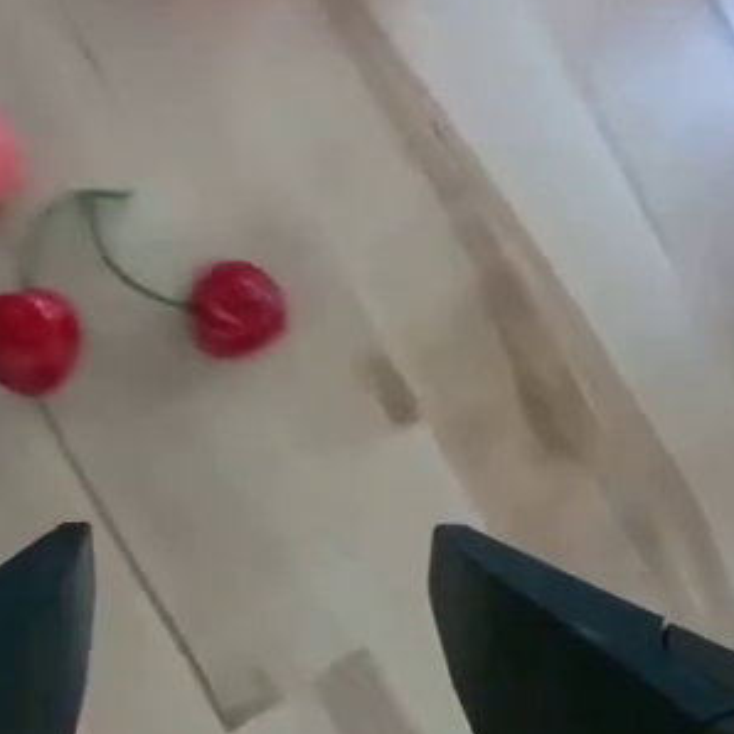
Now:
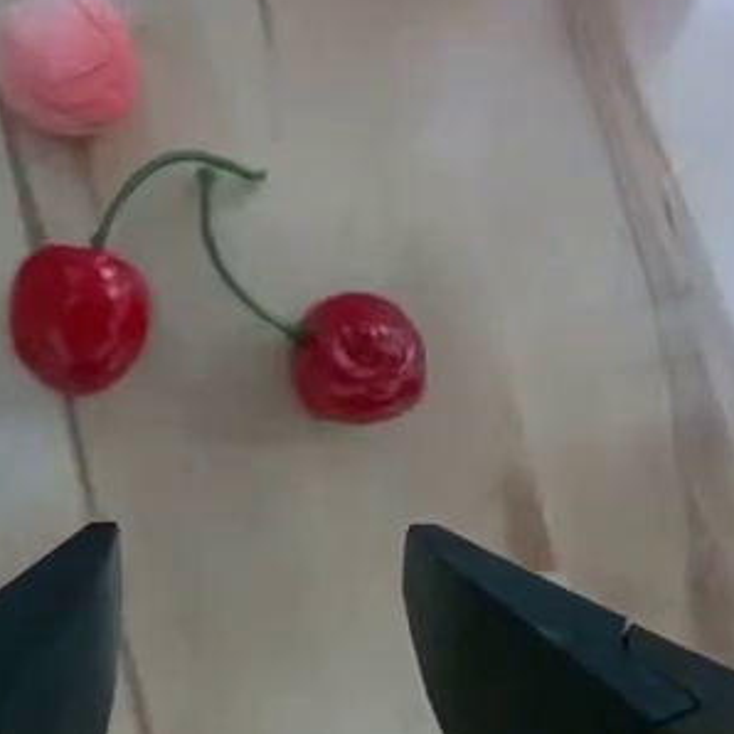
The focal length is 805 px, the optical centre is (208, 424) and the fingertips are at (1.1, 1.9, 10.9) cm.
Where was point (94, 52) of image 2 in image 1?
out of view
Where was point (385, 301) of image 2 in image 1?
[243, 263]
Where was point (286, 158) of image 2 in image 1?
[145, 172]
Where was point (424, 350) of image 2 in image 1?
[280, 289]
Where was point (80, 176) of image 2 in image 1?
out of view
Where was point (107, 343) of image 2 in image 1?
[53, 353]
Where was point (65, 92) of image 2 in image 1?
out of view
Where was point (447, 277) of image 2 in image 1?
[287, 224]
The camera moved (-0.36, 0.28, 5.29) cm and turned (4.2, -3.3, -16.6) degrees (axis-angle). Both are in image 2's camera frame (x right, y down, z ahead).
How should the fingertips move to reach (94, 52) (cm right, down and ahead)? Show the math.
In image 1: out of view, so can't triangulate
Depth by eye ~ 13.8 cm
Right of the camera = (x - centre x) * depth / focal length = (94 - 208) * 13.8 / 805 = -2.0 cm
Down from the camera = (y - centre y) * depth / focal length = (52 - 424) * 13.8 / 805 = -6.4 cm
Offset = (right, down, depth) - fingertips = (-2.0, -6.4, 13.8) - (1.1, 1.9, 10.9) = (-3.1, -8.3, 2.9) cm
Between the fingers? no
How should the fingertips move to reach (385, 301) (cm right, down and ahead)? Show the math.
In image 1: (243, 263)
Lens distortion: small
Corrected for the turn = (243, 263) rotated by (-4.2, 3.3, 16.6) degrees = (324, 345)
Shift in x = 324 - 385 = -61 px
Pixels from centre = 324 - 208 = 116 px
Depth = (focal length * move right - pixels from centre * move ahead) / shift = (805 * (-0.36) - 116 * 5.29) / (-61) = (-289.8 - 613.64) / (-61) = -903.44 / (-61) = 14.8 cm
Right of the camera = (x - centre x) * depth / focal length = (385 - 208) * 14.8 / 805 = 3.3 cm
Down from the camera = (y - centre y) * depth / focal length = (301 - 424) * 14.8 / 805 = -2.3 cm
Offset = (right, down, depth) - fingertips = (3.3, -2.3, 14.8) - (1.1, 1.9, 10.9) = (2.2, -4.2, 3.9) cm
Between the fingers? no
